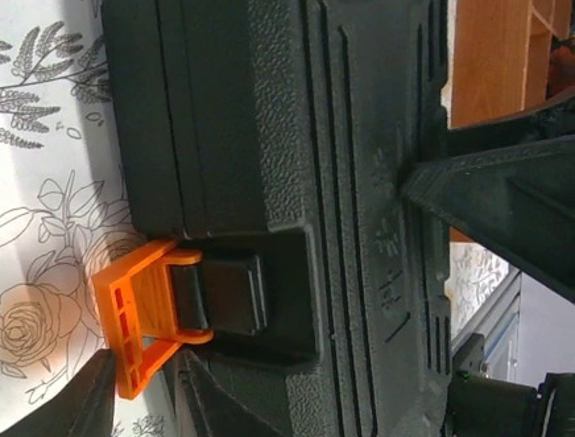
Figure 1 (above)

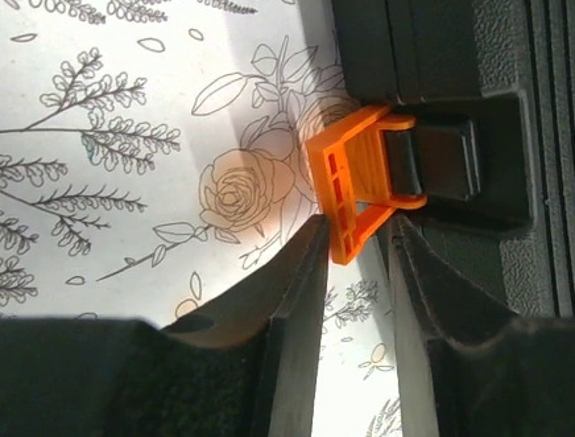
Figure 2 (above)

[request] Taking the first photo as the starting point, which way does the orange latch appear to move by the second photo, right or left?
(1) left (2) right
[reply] 2
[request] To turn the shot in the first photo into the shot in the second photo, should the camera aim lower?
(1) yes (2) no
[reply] 1
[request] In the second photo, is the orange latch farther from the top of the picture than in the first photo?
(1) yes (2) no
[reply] 2
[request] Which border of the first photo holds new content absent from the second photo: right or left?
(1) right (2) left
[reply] 1
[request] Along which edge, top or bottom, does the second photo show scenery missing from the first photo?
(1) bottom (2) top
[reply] 1
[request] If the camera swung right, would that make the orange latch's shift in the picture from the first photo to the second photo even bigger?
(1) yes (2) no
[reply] 2
